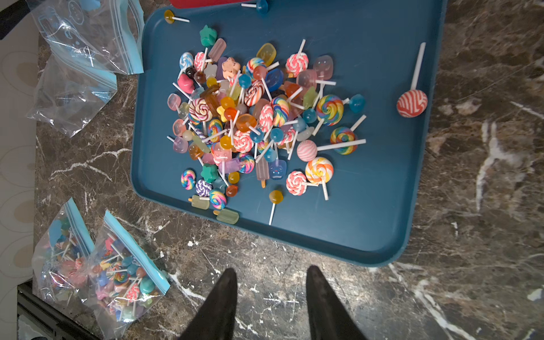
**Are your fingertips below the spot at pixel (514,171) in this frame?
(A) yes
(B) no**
(A) yes

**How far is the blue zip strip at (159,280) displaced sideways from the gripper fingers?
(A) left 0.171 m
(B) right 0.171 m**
(A) left 0.171 m

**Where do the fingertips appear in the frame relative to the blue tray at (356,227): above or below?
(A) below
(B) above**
(A) below

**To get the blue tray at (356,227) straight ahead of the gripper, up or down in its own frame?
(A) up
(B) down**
(B) down

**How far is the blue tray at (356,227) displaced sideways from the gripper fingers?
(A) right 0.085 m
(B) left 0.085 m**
(A) right 0.085 m

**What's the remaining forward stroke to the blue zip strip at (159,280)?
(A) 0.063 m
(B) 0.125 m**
(B) 0.125 m

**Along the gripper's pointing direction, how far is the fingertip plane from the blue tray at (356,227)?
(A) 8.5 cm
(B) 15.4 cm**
(A) 8.5 cm

